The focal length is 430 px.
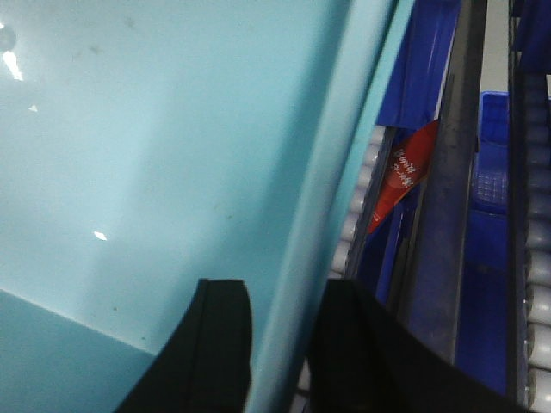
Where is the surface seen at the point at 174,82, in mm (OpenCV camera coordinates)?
(-44, -48, 186)

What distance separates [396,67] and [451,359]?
31.0 centimetres

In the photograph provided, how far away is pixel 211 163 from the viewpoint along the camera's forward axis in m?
0.188

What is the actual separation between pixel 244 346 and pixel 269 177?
110mm

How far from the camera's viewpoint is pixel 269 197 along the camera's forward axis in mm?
188

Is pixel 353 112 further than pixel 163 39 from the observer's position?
No

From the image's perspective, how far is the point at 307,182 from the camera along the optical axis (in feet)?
0.350

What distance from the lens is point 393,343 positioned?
8.0cm

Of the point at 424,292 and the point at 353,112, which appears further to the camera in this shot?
the point at 424,292

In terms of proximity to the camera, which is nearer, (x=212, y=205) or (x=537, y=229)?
(x=212, y=205)

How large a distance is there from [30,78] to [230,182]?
114 millimetres

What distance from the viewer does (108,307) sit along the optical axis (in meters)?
0.206

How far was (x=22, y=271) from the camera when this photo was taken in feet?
0.721

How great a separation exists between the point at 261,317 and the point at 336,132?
101 mm

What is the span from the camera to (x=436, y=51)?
1.467 feet

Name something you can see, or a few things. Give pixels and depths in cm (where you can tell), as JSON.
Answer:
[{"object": "pale bin wall", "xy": [155, 155], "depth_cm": 19.1}, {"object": "steel rail", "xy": [448, 173], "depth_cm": 38.7}, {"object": "red packet", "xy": [400, 173]}]

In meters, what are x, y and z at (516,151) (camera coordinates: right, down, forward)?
(0.262, -0.044, 0.465)

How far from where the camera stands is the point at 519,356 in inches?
12.41
